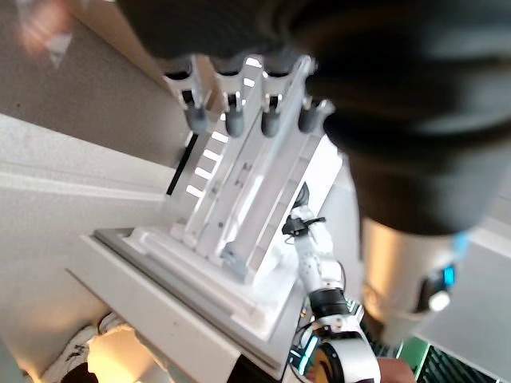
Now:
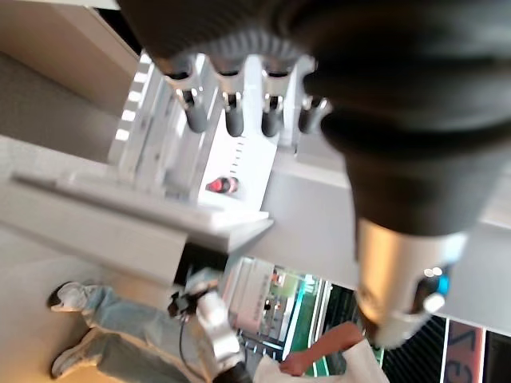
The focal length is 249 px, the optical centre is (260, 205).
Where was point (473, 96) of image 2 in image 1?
on the gripper
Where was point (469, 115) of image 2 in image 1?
on the gripper
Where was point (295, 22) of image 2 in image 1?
on the gripper
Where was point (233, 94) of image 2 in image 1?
on the gripper
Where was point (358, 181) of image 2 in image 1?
on the gripper
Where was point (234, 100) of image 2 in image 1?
on the gripper
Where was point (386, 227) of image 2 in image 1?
on the gripper
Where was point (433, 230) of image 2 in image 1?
on the gripper
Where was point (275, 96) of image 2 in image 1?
on the gripper
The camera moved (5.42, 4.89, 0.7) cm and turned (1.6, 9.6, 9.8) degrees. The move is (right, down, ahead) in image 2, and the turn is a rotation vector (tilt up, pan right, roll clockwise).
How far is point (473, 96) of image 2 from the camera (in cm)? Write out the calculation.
In image 1: it moves with the camera, so can't triangulate
Estimated depth ≈ 4.9 cm
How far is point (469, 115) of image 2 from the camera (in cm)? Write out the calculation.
In image 1: it moves with the camera, so can't triangulate
Estimated depth ≈ 5.1 cm
